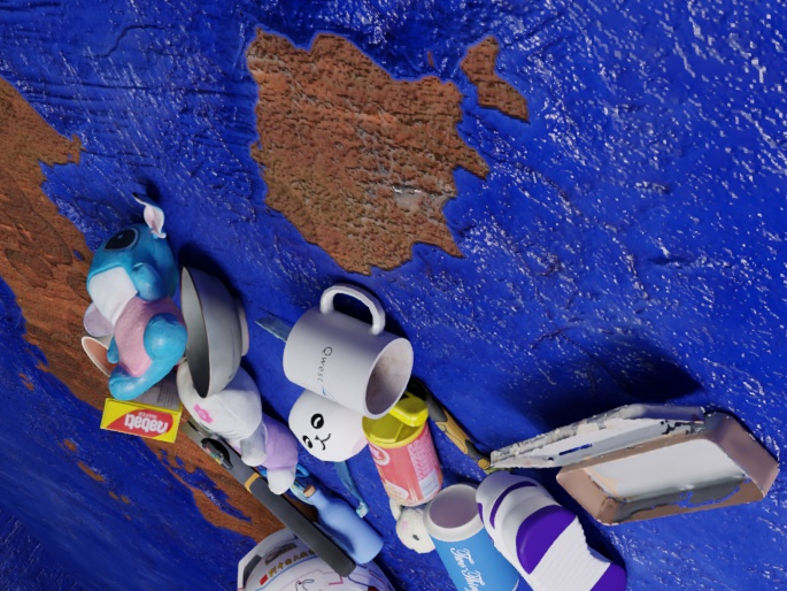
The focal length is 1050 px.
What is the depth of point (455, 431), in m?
1.066
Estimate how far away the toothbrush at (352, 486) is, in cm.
136.7
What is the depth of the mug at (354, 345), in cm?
102.1
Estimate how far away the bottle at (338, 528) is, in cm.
144.2
